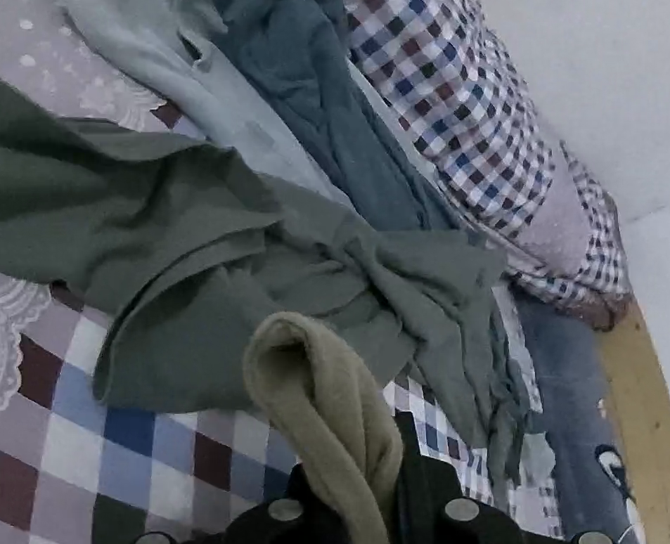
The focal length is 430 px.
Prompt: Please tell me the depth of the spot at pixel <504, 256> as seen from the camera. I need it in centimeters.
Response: Depth: 56.7 centimeters.

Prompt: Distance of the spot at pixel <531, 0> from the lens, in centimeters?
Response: About 87.5 centimeters from the camera.

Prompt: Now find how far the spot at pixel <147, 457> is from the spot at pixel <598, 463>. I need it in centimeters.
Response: About 104.4 centimeters, straight-line.

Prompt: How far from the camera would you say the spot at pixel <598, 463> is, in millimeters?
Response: That's 824 millimeters.

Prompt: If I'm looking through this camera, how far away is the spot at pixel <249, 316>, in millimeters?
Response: Roughly 206 millimeters.

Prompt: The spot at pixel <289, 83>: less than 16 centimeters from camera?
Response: Nope

